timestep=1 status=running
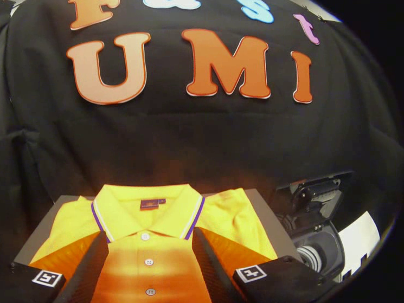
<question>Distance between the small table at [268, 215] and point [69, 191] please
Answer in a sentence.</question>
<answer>They're about 0.91 metres apart.</answer>
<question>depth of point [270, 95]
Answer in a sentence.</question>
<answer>Point [270, 95] sits about 0.73 metres away.</answer>
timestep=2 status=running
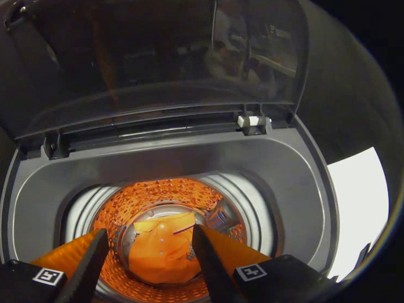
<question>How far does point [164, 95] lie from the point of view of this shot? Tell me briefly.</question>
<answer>0.18 metres from the camera.</answer>
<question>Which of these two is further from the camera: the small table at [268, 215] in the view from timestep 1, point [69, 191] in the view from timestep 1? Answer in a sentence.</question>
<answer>That's point [69, 191] in the view from timestep 1.</answer>
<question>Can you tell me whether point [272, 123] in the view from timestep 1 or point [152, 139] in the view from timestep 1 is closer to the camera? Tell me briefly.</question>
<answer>point [152, 139] in the view from timestep 1</answer>
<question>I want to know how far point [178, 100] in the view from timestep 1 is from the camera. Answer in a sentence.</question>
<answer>That's 0.64 metres.</answer>
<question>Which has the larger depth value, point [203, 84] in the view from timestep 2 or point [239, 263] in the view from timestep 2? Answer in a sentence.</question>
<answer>It's point [203, 84] in the view from timestep 2.</answer>
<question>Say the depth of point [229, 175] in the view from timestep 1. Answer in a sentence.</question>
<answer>I'd say 0.83 metres.</answer>
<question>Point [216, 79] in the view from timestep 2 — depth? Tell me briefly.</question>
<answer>Approximately 0.18 metres.</answer>
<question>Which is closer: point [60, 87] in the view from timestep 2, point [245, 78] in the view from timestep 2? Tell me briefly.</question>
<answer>Point [60, 87] in the view from timestep 2, it seems.</answer>
